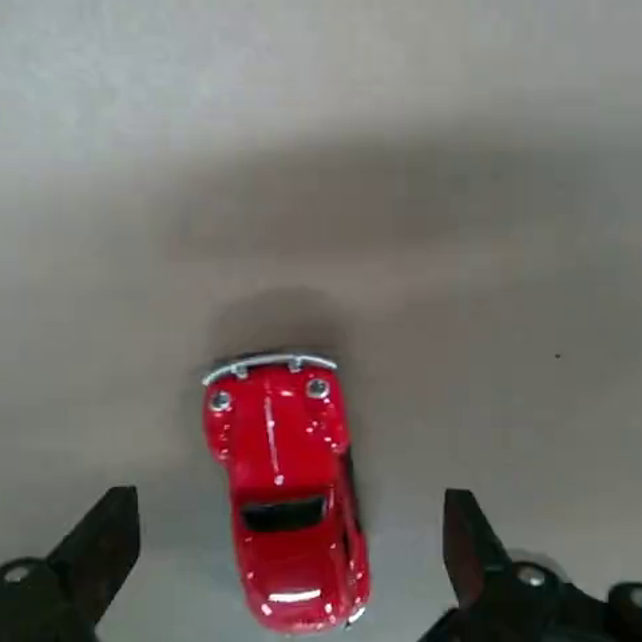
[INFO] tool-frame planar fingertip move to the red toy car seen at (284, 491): 0.3cm to the left, 0.1cm up
